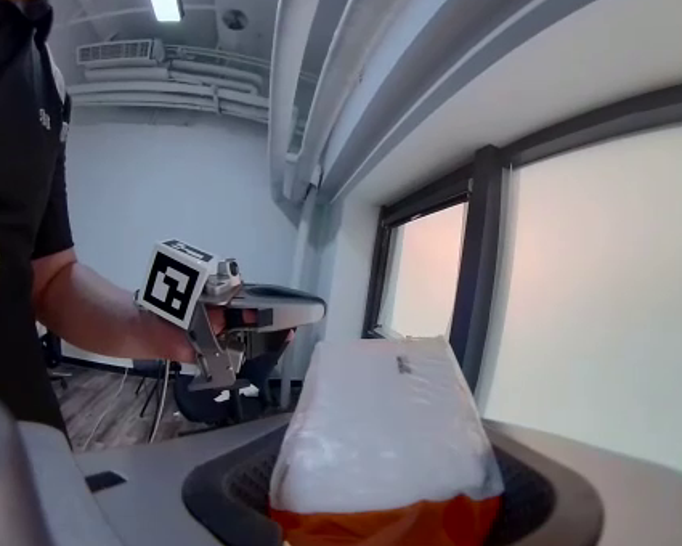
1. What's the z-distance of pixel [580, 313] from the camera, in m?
0.428 metres.
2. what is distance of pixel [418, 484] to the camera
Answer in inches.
2.3 inches.
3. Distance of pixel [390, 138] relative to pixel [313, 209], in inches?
50.4 inches.
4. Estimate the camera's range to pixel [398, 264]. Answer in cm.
148.5 centimetres.
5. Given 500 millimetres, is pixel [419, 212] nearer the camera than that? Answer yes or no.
No.
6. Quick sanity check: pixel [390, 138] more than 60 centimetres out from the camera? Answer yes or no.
Yes.
